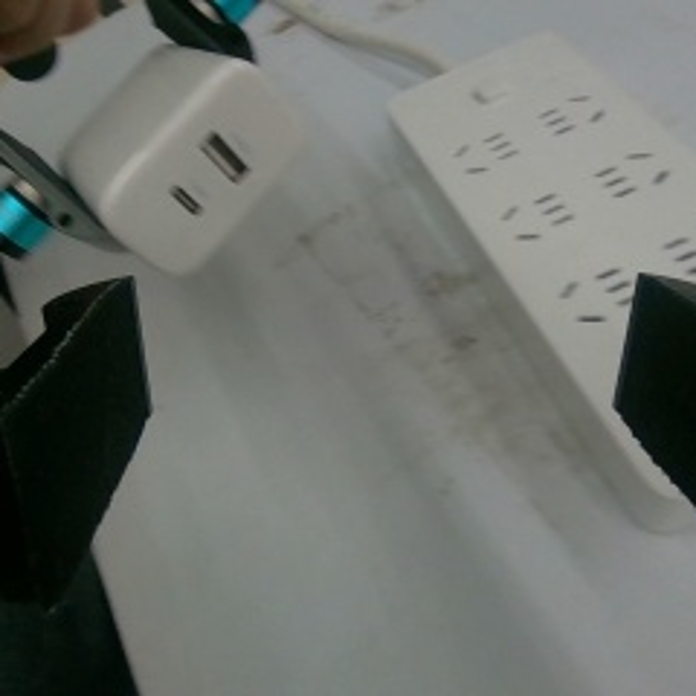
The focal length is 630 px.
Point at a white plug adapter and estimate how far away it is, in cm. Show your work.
Pixel: (181, 152)
Edge pixels: (111, 230), (257, 68)
Apparent size = √((257 - 111)² + (230 - 68)²) = 218 px
Actual size ≈ 4.6 cm
Distance from the camera = focal length × actual size / apparent size = 630 × 4.6 / 218 = 13.3 cm
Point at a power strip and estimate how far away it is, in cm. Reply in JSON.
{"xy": [593, 204], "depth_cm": 23.0}
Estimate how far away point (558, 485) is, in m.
0.208
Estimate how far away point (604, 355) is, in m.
0.197
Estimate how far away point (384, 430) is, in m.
0.235
